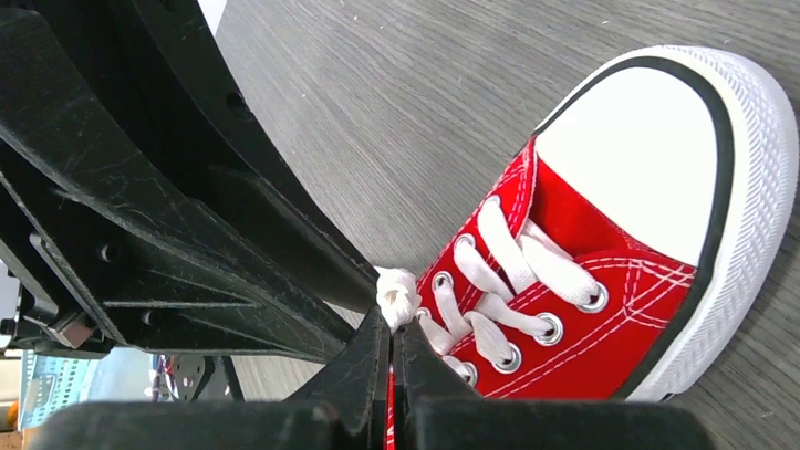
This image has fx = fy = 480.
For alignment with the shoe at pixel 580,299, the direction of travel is right.
